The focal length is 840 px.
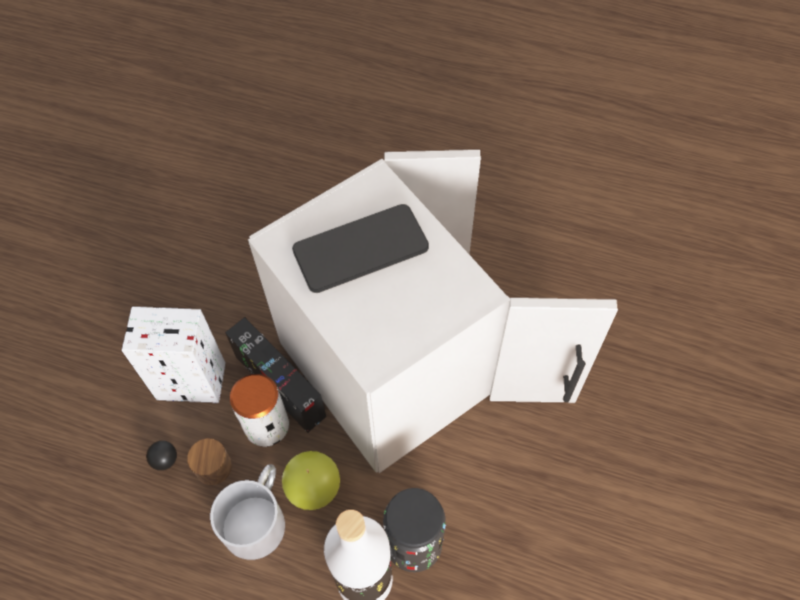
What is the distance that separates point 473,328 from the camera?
3.287ft

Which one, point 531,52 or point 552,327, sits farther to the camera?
point 531,52

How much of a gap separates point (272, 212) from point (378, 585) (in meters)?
0.674

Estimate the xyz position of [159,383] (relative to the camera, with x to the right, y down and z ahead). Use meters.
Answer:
(-0.347, 0.121, 1.212)

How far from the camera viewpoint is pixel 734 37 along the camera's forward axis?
5.308 feet

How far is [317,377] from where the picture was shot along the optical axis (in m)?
1.188

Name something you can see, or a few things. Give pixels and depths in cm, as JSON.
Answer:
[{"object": "mug", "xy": [249, 517], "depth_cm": 117.9}, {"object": "jar", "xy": [414, 529], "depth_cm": 102.3}]

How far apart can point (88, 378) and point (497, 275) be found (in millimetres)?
662

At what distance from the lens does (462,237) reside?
4.196 ft

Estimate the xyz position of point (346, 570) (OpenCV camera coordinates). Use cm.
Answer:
(-6.0, 30.6, 94.8)

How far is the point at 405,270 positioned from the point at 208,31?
34.37 inches

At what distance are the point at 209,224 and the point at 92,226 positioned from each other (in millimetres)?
199

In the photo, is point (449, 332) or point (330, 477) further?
point (330, 477)

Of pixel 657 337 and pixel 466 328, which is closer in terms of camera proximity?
pixel 466 328

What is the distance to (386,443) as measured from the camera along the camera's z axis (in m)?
1.127

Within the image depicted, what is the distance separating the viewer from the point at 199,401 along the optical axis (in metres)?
1.266

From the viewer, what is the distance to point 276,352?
1.209 metres

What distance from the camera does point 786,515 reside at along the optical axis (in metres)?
1.176
